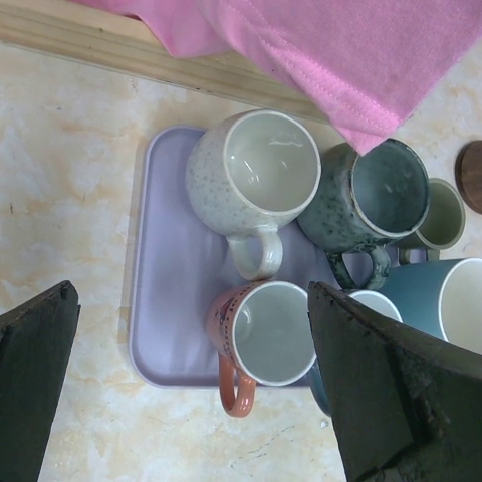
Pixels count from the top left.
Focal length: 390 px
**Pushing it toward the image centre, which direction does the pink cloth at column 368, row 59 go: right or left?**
left

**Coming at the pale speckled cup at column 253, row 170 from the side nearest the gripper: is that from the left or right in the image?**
left

